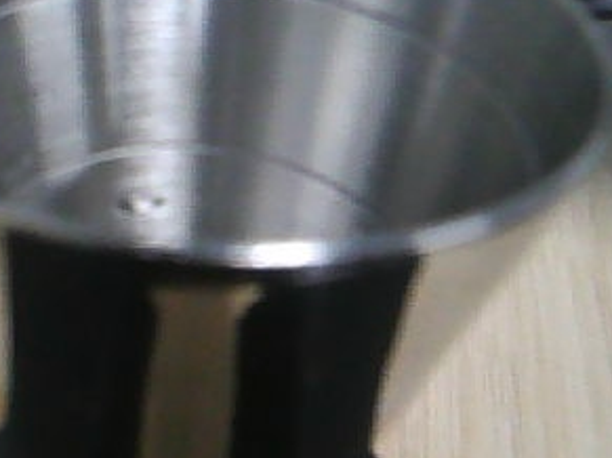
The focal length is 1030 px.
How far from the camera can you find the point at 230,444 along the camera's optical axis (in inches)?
2.46

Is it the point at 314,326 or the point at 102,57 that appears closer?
the point at 314,326

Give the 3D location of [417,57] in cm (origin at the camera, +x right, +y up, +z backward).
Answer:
(0.9, 1.5, -9.0)

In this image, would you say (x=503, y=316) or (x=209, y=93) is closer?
(x=209, y=93)

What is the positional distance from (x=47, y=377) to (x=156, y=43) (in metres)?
0.04

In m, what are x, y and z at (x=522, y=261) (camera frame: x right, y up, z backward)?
(0.046, -0.007, -0.234)

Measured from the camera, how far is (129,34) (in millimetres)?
92

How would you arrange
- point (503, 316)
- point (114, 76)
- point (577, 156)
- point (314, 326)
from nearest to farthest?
point (314, 326) < point (577, 156) < point (114, 76) < point (503, 316)

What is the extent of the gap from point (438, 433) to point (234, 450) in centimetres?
13.6

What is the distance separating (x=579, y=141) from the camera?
75 mm

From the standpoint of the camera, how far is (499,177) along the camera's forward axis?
85 mm

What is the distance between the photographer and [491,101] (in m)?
0.09

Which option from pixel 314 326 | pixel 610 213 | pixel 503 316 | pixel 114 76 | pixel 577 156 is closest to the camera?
pixel 314 326

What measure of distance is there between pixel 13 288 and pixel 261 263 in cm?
1.4

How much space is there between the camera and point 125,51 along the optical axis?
0.307ft

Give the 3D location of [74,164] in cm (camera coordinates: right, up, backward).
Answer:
(-2.2, 0.6, -9.7)

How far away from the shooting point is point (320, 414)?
63 mm

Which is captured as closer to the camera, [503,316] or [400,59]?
[400,59]

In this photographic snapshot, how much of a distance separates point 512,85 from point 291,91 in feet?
0.07

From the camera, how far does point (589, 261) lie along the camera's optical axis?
0.24 meters

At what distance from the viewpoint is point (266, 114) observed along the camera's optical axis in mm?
100
